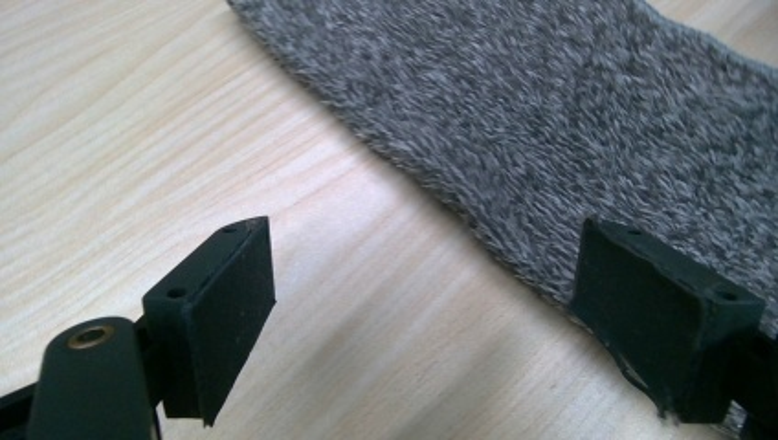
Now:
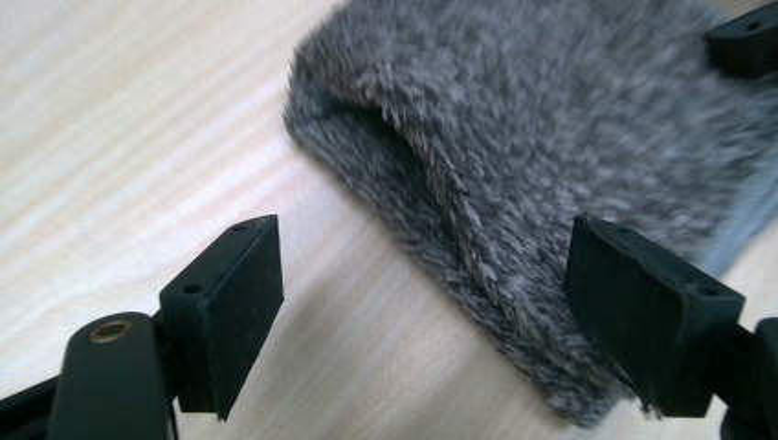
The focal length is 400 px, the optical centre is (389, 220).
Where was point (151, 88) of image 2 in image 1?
[257, 78]
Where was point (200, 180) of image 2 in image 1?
[296, 151]
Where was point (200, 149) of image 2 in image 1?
[297, 127]
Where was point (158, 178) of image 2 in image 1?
[262, 148]
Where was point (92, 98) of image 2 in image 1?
[211, 83]
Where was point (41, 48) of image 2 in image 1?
[173, 45]
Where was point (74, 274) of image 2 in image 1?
[195, 217]
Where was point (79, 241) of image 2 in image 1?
[200, 192]
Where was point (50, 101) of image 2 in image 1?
[179, 85]
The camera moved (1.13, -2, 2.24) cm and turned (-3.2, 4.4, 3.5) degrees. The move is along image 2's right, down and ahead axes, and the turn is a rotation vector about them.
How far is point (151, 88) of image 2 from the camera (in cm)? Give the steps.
Same point in image 1: (257, 78)
Lens distortion: small
Corrected for the turn = (257, 78) rotated by (3.2, -4.4, -3.5) degrees = (209, 57)
Shift in x = 209 − 151 = 58 px
Pixels from centre = 209 − 389 = -180 px
Depth = (focal length × move right − pixels from centre × move ahead) ÷ shift = (400 × 1.13 − (-180) × 2.24) ÷ 58 = (452 − (-403.2)) ÷ 58 = 855.2 ÷ 58 = 14.7 cm
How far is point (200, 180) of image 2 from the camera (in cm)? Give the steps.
Same point in image 1: (296, 151)
Lens distortion: small
Corrected for the turn = (296, 151) rotated by (3.2, -4.4, -3.5) degrees = (257, 133)
Shift in x = 257 − 200 = 57 px
Pixels from centre = 257 − 389 = -132 px
Depth = (focal length × move right − pixels from centre × move ahead) ÷ shift = (400 × 1.13 − (-132) × 2.24) ÷ 57 = (452 − (-295.68)) ÷ 57 = 747.68 ÷ 57 = 13.1 cm
